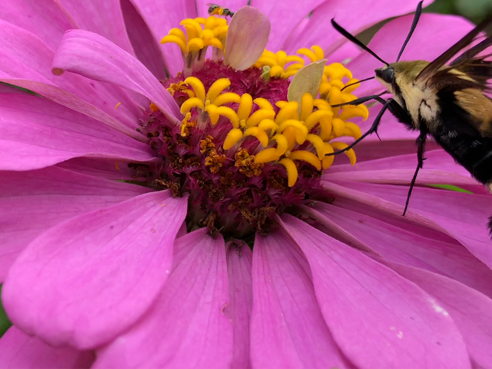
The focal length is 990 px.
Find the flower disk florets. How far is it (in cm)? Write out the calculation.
Pixel: (247, 132)
Endpoints: (148, 183), (350, 76)
Size in the image = sqrt((350 - 148)**2 + (183 - 76)**2) = 229 px
Physical size ~ 3.3 cm
Distance from the camera = focal length * physical size / size in the image = 990 * 3.3 / 229 = 14.3 cm
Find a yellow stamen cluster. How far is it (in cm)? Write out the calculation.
Pixel: (277, 121)
Endpoints: (180, 107), (360, 133)
Size in the image = sqrt((360 - 180)**2 + (133 - 107)**2) = 182 px
Physical size ~ 2.6 cm
Distance from the camera = focal length * physical size / size in the image = 990 * 2.6 / 182 = 14.1 cm
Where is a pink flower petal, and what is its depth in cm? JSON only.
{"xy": [467, 226], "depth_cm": 13.7}
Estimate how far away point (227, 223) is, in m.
0.141
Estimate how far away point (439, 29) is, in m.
0.162
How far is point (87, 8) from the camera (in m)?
0.150
